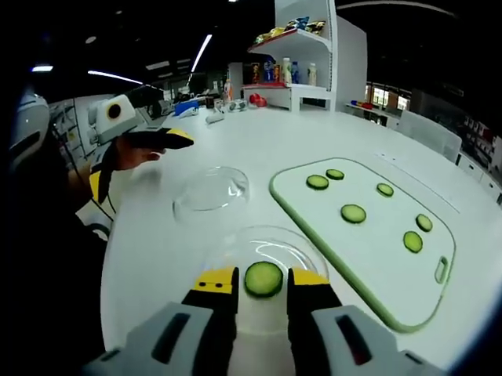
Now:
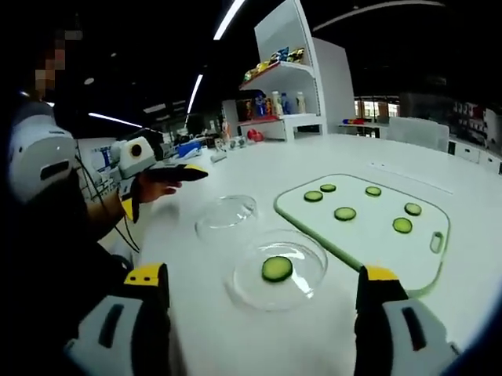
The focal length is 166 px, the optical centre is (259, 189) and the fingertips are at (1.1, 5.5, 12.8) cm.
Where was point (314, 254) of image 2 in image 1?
[311, 264]
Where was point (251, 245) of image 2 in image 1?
[235, 239]
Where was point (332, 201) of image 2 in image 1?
[339, 193]
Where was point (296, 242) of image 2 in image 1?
[292, 243]
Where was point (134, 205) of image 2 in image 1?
[103, 180]
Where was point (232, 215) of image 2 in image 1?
[219, 193]
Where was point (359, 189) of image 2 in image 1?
[370, 183]
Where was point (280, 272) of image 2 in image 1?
[267, 285]
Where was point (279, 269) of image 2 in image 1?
[267, 280]
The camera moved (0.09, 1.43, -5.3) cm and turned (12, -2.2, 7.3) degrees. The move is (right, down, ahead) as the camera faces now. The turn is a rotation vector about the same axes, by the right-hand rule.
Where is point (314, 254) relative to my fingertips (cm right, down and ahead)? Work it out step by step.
Same point in image 1: (311, 264)
Lens distortion: large, but it has little effect on this depth
Corrected for the turn = (311, 264) rotated by (-12, 2.2, -7.3) degrees = (338, 303)
Shift in y = 303 - 254 = 49 px
Pixels from centre = 303 - 189 = 114 px
Depth = (focal length * move down - pixels from centre * move ahead) / shift = (166 * 1.43 - 114 * (-5.3)) / 49 = (237.38 - (-604.2)) / 49 = 841.58 / 49 = 17.2 cm
Right of the camera ~ 6.2 cm
Down from the camera ~ 7.5 cm
From the fingertips = (right, down, depth) - fingertips = (6.2, 7.5, 17.2) - (1.1, 5.5, 12.8) = (5.1, 2.0, 4.4) cm
Between the fingers? no
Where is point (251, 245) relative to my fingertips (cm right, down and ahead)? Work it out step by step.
Same point in image 1: (235, 239)
Lens distortion: small
Corrected for the turn = (235, 239) rotated by (-12, 2.2, -7.3) degrees = (249, 282)
Shift in y = 282 - 245 = 37 px
Pixels from centre = 282 - 189 = 93 px
Depth = (focal length * move down - pixels from centre * move ahead) / shift = (166 * 1.43 - 93 * (-5.3)) / 37 = (237.38 - (-492.9)) / 37 = 730.28 / 37 = 19.7 cm
Right of the camera ~ -1.0 cm
Down from the camera ~ 7.0 cm
From the fingertips = (right, down, depth) - fingertips = (-1.0, 7.0, 19.7) - (1.1, 5.5, 12.8) = (-2.1, 1.5, 6.9) cm
Between the fingers? no
